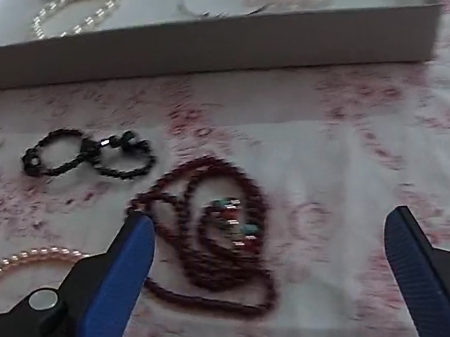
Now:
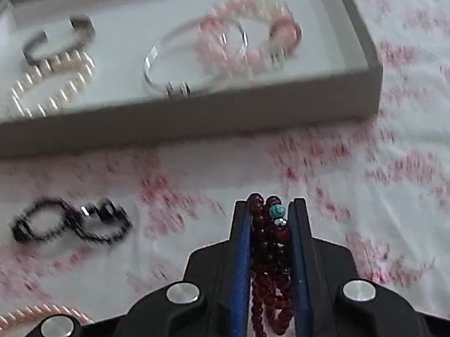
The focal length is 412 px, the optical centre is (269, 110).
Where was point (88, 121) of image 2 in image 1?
[116, 45]
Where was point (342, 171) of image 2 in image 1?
[393, 114]
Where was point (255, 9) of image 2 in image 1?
out of view
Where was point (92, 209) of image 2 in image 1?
[113, 141]
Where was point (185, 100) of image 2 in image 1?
[227, 24]
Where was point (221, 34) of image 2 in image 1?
out of view
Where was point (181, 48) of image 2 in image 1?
out of view
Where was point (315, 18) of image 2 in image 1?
out of view
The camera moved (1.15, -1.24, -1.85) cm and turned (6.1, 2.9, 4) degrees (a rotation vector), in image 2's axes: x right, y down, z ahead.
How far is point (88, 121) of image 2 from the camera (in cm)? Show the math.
Match in image 1: (116, 45)
Lens distortion: too large to triangulate
Estimated depth ≈ 20.6 cm
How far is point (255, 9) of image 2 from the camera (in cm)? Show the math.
Match in image 1: out of view, so can't triangulate
Estimated depth ≈ 31.2 cm
